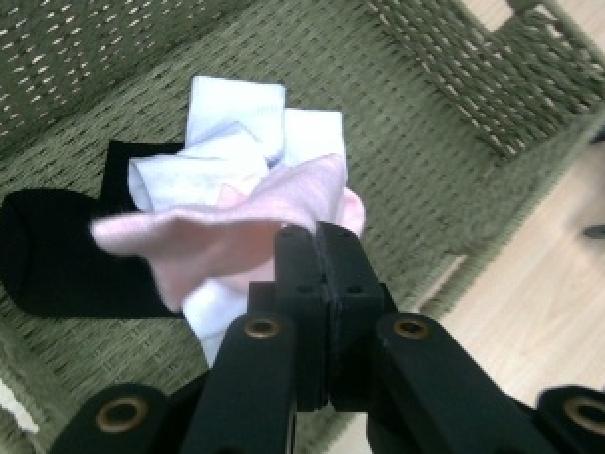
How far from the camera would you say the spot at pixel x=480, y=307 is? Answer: 35.5cm.
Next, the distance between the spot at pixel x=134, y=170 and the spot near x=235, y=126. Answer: 7.5cm.
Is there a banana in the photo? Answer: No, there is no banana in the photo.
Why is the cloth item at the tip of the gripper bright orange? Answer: The cloth item at the tip of the gripper is actually pale pink, not bright orange.
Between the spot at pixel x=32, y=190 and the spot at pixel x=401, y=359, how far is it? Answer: 26.9cm.
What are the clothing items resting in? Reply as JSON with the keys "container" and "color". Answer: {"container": "woven basket", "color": "green"}
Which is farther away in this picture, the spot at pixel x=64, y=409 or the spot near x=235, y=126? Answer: The spot near x=235, y=126.
